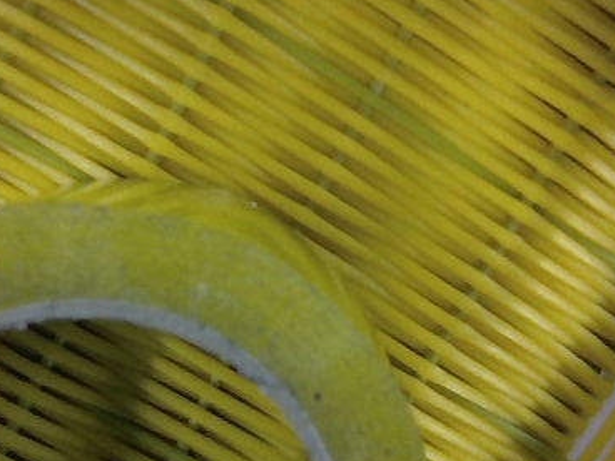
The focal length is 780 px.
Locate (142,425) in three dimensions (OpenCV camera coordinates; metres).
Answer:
(-0.037, 0.044, 0.172)

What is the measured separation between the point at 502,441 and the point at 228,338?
0.087 meters

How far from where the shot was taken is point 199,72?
0.160 meters

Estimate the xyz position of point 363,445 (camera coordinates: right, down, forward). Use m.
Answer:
(0.009, 0.033, 0.119)

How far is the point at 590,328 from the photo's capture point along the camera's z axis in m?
0.172

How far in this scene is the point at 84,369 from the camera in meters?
0.168

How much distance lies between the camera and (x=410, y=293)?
0.169m

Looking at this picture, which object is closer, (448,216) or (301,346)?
(301,346)

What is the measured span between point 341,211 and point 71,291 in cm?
6.7

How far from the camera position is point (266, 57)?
16.0cm

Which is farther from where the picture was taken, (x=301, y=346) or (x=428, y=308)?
(x=428, y=308)

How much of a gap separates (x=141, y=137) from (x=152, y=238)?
51mm

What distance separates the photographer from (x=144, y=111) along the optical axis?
0.527 feet

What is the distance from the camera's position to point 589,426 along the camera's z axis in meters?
0.174

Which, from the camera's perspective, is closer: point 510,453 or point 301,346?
point 301,346

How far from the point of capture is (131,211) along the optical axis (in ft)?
0.380

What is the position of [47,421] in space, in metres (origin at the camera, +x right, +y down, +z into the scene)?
(-0.058, 0.042, 0.169)

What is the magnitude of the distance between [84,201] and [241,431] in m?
0.076

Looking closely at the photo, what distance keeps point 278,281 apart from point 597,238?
0.085 m

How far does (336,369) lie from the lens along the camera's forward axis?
117mm

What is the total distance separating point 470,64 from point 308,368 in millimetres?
78
